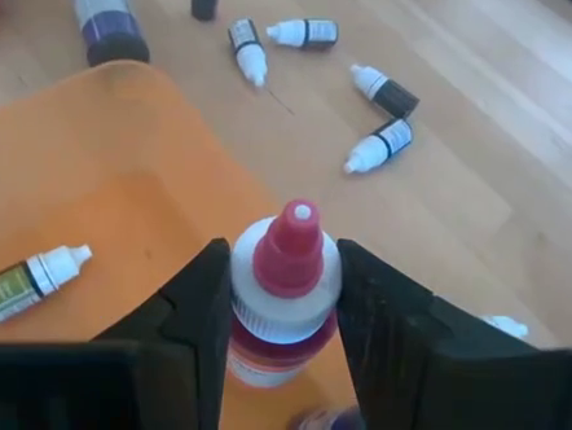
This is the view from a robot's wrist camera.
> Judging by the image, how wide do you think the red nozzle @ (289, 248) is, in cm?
about 1.4 centimeters
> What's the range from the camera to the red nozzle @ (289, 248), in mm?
about 82 millimeters
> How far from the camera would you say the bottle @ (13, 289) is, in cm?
about 17.3 centimeters
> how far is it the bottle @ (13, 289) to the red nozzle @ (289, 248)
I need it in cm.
about 14.1 centimeters
